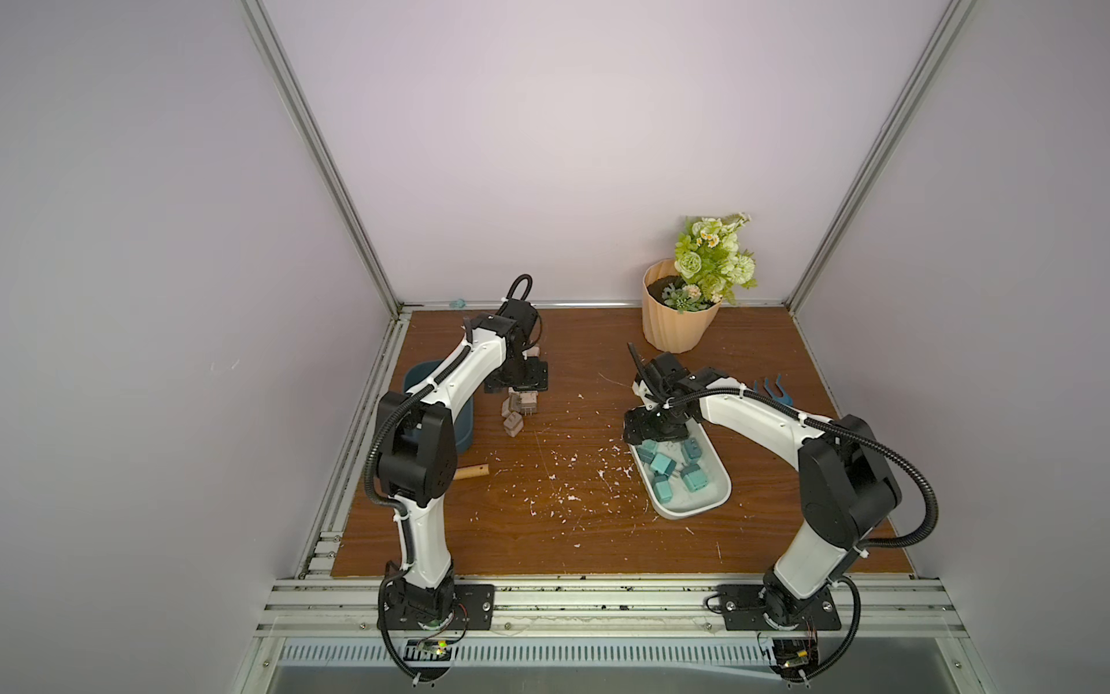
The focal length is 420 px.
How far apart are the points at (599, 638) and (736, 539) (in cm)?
31.8
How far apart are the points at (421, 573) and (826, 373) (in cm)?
108.0
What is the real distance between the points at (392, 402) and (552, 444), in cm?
49.5
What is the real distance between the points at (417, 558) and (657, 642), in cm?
44.2
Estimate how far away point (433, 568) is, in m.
0.630
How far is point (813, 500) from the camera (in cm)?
48.8
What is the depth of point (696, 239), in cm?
92.8
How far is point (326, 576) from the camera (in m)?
0.800
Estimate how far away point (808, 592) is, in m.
0.613
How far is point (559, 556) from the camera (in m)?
0.809
